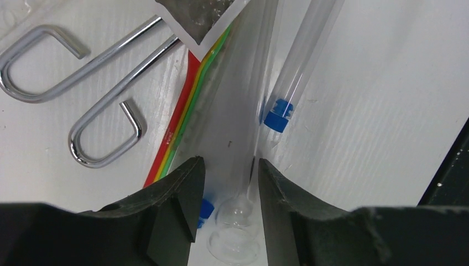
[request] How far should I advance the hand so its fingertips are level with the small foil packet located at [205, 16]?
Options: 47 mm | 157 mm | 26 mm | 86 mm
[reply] 26 mm
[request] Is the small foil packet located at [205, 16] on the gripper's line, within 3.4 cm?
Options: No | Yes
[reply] No
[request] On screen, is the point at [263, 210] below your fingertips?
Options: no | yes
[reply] yes
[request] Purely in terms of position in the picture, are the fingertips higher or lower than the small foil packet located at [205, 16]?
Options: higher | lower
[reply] lower
